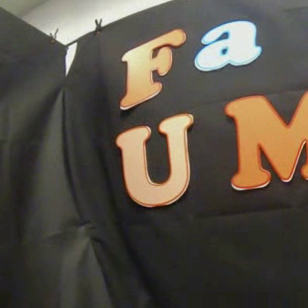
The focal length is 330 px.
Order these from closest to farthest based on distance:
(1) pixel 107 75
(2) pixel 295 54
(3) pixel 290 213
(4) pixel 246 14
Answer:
(3) pixel 290 213 < (2) pixel 295 54 < (4) pixel 246 14 < (1) pixel 107 75

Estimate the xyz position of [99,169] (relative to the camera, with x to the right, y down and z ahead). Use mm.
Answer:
(-236, 57, 1388)

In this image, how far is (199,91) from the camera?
1.229 meters

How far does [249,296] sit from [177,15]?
1.447 meters

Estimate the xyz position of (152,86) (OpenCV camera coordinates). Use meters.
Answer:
(-0.035, -0.317, 1.368)

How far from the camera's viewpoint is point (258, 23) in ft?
4.053

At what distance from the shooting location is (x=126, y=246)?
1276mm

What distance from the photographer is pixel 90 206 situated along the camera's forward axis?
132.9 centimetres

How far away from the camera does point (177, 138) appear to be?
120.2 centimetres

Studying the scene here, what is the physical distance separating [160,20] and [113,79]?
396 mm

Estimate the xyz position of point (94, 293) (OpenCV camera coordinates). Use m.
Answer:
(-0.277, 0.538, 1.137)

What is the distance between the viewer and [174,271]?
1124 millimetres

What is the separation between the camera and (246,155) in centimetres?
103.8

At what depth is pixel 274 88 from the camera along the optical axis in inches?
42.32

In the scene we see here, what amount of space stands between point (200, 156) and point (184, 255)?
1.289ft

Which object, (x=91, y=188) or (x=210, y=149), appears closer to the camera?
(x=210, y=149)

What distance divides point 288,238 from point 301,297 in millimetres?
226

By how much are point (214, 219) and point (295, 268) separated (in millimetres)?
325

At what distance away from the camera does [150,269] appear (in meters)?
1.188

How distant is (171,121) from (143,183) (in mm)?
270

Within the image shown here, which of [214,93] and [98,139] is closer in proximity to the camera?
[214,93]

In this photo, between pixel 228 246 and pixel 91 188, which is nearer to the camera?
pixel 228 246

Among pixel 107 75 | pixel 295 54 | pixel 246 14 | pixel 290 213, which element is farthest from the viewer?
pixel 107 75
